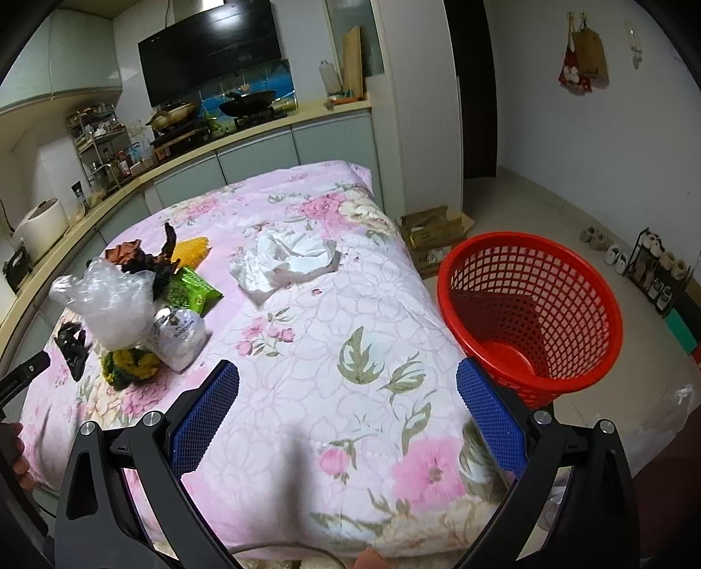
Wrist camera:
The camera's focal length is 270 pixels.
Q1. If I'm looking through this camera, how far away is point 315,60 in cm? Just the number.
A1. 123.1

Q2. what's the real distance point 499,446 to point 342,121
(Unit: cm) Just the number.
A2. 130.6

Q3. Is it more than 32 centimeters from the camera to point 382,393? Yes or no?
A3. No.

